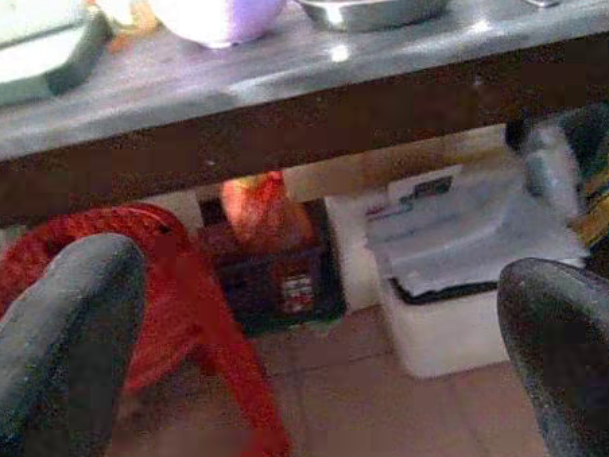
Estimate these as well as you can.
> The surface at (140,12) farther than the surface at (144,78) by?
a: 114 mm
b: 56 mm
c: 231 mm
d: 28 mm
a: 114 mm
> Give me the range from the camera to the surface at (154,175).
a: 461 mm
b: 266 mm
a: 461 mm
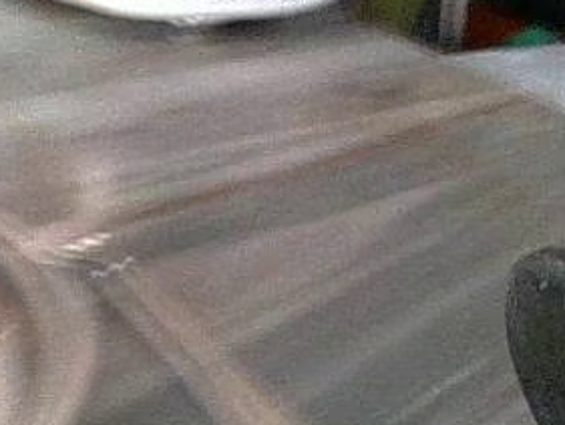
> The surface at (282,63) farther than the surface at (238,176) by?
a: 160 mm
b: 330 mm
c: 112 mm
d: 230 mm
a: 160 mm
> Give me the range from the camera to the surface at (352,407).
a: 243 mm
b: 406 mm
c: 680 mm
a: 243 mm
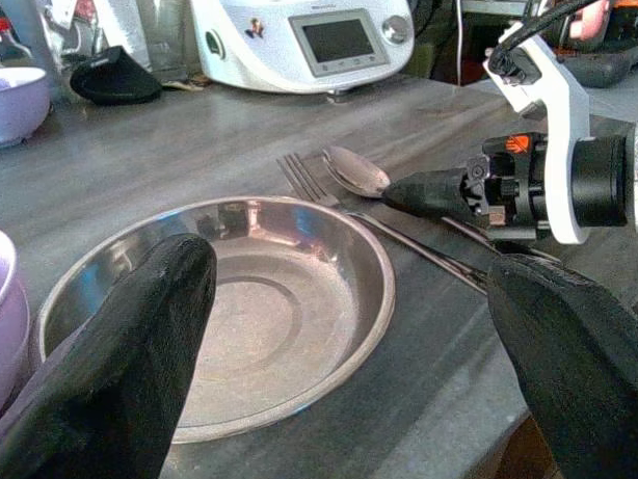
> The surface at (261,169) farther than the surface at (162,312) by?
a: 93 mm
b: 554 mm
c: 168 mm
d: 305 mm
d: 305 mm
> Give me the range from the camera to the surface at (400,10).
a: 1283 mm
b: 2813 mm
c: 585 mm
c: 585 mm
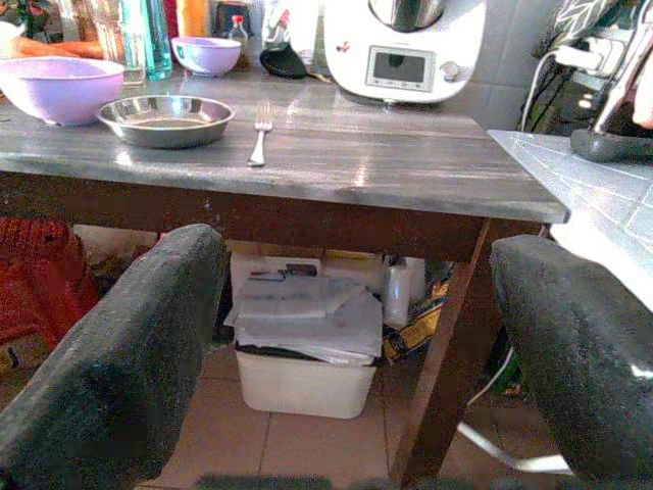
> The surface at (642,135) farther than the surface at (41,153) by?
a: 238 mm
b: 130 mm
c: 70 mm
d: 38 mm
a: 238 mm
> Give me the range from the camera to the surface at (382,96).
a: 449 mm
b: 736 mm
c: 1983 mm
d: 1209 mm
b: 736 mm
